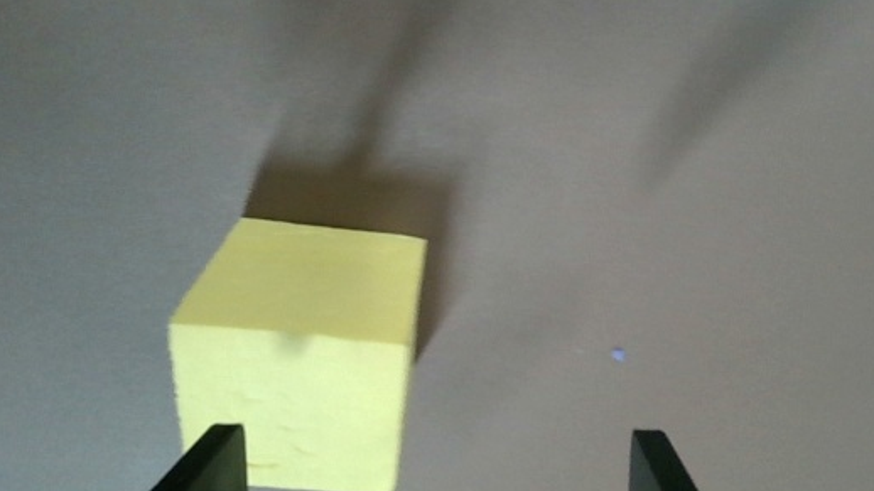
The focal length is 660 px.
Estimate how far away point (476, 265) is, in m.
0.23
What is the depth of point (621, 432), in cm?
26.3
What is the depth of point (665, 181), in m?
0.21
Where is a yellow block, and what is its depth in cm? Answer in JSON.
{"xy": [294, 331], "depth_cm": 16.9}
